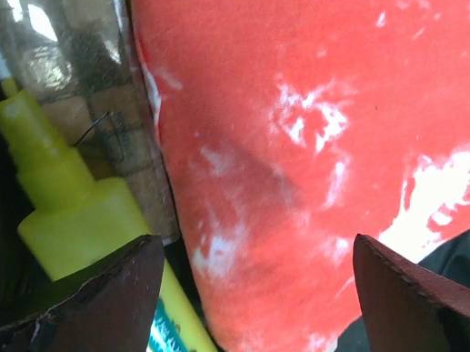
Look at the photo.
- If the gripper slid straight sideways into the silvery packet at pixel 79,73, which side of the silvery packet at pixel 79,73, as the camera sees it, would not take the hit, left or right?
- left
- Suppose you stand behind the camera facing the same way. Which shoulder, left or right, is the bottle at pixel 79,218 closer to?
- left
